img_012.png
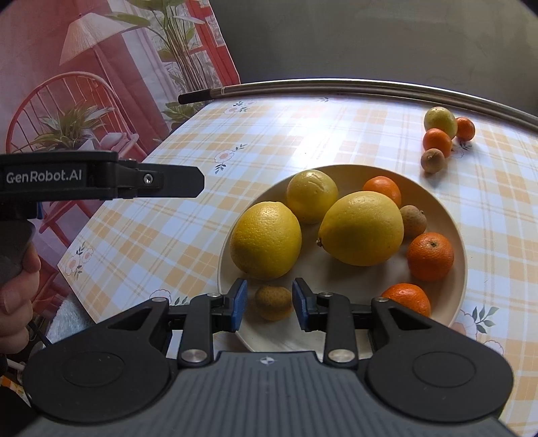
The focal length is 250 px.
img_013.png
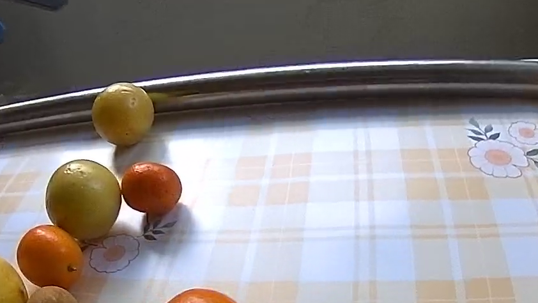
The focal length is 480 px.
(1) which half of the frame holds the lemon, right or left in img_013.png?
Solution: Left.
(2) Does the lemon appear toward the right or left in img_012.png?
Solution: Right.
